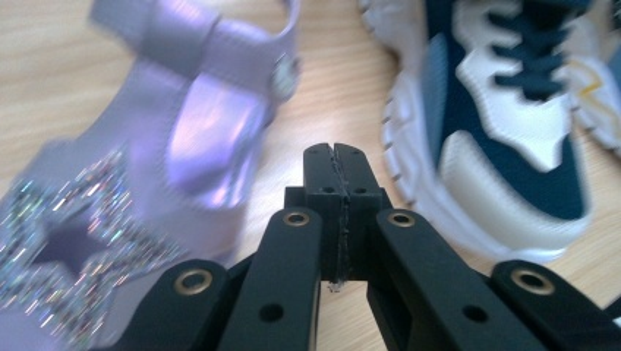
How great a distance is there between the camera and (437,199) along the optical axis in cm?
14.7

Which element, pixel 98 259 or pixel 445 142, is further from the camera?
pixel 445 142

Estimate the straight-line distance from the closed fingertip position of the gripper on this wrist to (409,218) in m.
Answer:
0.039

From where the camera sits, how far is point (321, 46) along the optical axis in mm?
201

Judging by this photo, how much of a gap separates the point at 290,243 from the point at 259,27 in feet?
0.550

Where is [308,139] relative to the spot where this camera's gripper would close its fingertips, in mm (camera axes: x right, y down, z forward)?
(-6, -14, 60)

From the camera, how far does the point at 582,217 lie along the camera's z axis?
0.125m

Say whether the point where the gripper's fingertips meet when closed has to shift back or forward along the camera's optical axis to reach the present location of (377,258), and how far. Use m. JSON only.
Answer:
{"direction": "back", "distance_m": 0.029}

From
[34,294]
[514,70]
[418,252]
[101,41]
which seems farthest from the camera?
[101,41]

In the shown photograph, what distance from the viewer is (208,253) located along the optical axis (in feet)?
0.426

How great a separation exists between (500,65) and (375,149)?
0.228 ft

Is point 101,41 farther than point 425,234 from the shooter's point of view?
Yes

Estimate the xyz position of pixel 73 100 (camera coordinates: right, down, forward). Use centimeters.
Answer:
(-10.8, -3.5, 14.4)

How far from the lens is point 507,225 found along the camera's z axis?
0.127 meters

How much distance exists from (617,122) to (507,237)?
17.3 cm

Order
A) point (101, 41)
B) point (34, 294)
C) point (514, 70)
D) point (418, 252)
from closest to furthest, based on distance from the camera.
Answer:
point (418, 252) → point (34, 294) → point (514, 70) → point (101, 41)

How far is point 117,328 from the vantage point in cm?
11.1

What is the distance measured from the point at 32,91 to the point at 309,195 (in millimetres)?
144

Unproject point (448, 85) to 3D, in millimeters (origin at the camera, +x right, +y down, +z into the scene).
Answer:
(63, -41, 144)

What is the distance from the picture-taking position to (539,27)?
0.448 ft

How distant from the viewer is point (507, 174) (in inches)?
5.14

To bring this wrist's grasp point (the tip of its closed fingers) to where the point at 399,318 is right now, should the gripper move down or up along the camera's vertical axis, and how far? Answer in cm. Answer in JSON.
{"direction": "down", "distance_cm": 3.6}

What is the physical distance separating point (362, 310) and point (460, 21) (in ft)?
0.449

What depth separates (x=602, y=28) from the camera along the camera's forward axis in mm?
233

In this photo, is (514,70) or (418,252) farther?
(514,70)

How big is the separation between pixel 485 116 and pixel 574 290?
9.6 cm

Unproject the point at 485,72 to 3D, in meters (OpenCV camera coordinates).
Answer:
(0.076, -0.045, 0.137)
